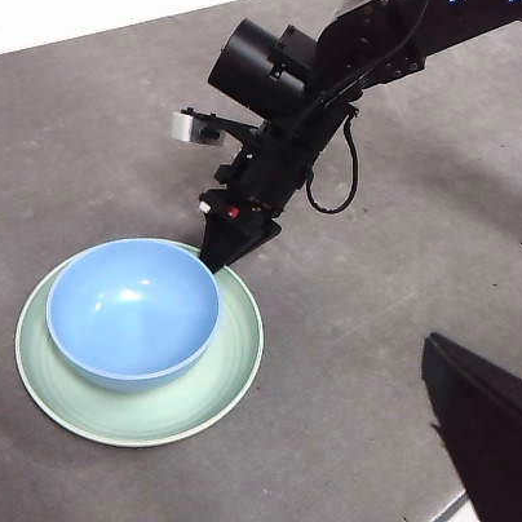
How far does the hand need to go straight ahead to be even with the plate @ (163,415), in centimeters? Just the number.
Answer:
26.0
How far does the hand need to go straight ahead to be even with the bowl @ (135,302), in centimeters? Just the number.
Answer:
34.1
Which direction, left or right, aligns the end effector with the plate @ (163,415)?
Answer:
left
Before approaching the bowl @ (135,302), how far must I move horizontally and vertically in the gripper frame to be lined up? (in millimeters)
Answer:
65 left, then 179 down
